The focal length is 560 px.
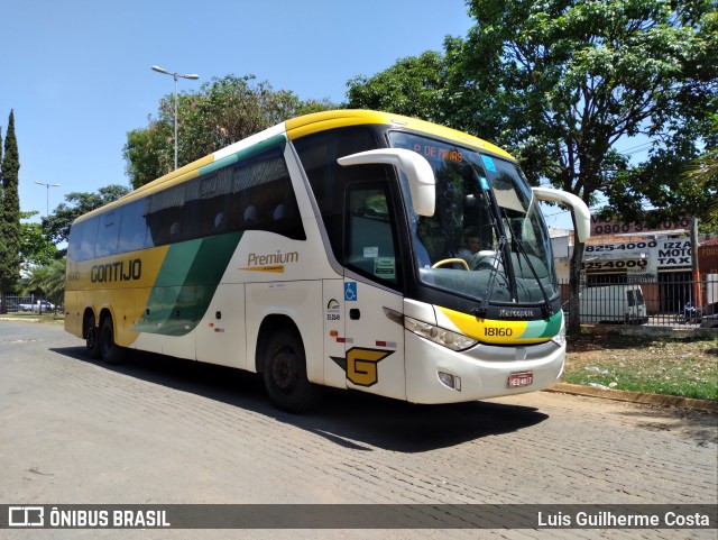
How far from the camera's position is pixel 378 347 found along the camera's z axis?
5969mm

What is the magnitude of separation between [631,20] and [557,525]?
40.0 ft

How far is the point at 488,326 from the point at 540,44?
9380 mm

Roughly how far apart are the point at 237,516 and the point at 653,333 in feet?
40.9

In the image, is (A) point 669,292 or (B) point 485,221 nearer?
(B) point 485,221

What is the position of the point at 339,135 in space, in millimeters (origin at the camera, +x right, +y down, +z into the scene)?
(-233, -1598, 6676)

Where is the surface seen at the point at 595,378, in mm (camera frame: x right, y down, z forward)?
(3913, 1803, 9320)

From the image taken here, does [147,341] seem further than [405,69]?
No

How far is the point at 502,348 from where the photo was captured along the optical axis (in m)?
5.89

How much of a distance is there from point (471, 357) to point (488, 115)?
27.0 feet

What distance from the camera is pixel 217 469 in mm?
5238

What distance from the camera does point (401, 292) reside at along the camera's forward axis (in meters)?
5.76

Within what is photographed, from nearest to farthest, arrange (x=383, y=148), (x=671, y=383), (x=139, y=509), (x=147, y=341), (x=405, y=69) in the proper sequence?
(x=139, y=509)
(x=383, y=148)
(x=671, y=383)
(x=147, y=341)
(x=405, y=69)

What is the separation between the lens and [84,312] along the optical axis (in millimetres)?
14516

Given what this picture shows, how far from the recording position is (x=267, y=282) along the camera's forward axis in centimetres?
762

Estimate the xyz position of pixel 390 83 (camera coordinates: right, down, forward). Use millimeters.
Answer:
(1079, -6285, 18984)

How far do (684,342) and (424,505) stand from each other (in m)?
10.5

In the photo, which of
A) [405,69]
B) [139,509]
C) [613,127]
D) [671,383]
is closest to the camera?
[139,509]

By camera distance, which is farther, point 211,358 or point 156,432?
point 211,358

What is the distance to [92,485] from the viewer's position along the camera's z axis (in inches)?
193

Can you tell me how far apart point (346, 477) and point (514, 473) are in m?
1.50

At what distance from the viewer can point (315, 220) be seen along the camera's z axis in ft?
22.4

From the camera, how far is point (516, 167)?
7.39 metres
